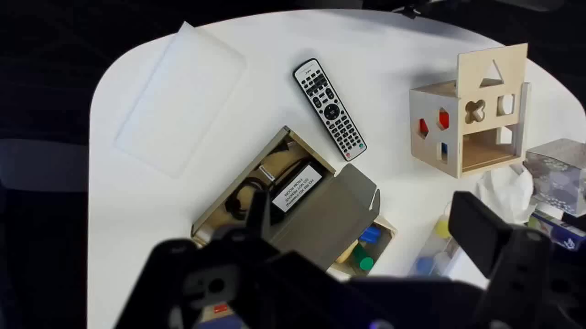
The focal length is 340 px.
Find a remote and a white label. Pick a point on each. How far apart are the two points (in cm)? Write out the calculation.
Remote: at (310, 76), depth ≈ 58.0 cm
White label: at (308, 177), depth ≈ 62.0 cm
Gap in the image plane ≈ 17.6 cm
Depth gap = 62.0 - 58.0 = 4.0 cm
Distance = √(gap in the image plane² + depth gap²) = √(17.6² + 4.0²) = 18.0 cm
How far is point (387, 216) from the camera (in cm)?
74.3
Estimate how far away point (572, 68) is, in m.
1.54
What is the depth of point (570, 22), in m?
1.46
